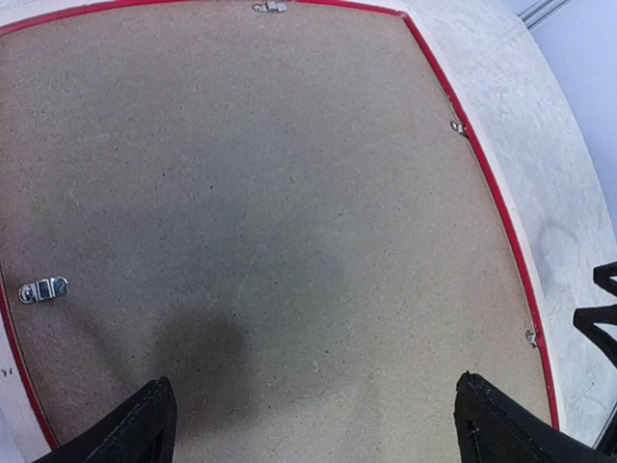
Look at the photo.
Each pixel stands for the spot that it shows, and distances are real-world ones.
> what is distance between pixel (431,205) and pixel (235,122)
My estimate is 12.7 centimetres.
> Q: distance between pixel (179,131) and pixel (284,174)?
Estimated: 5.6 centimetres.
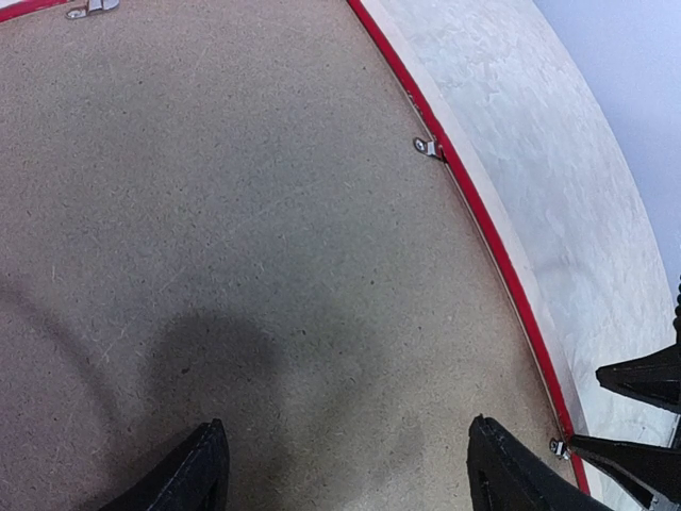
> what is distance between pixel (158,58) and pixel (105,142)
My estimate is 4.1 centimetres.
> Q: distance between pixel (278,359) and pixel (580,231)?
Estimated: 26.3 centimetres.
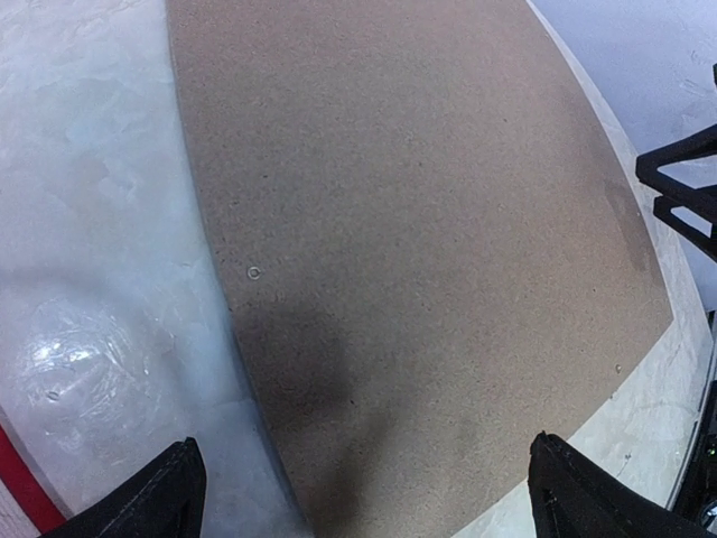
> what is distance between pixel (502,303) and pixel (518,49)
My estimate is 20.0 centimetres.
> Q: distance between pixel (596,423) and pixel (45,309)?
Estimated: 25.4 centimetres.
